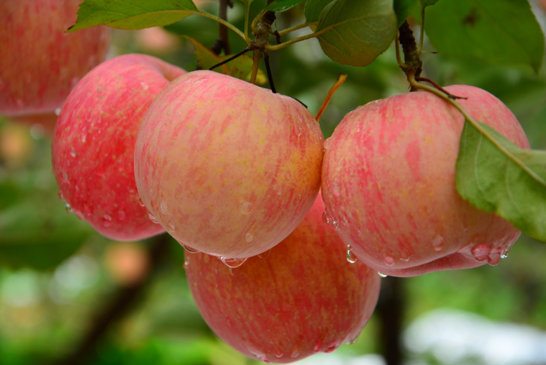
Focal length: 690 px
**Question:** hey which is further back, the apple stem @ (330,95) or the apple @ (412,184)
**Answer:** The apple stem is more distant.

**Question:** Is the distance from the camera to the surface at (274,280) greater than the distance to the surface at (244,122)?
**Answer:** Yep.

**Question:** What is the direct line distance between the apple @ (412,184) and the apple stem @ (330,95)?
**Answer:** About 0.073 m, straight-line.

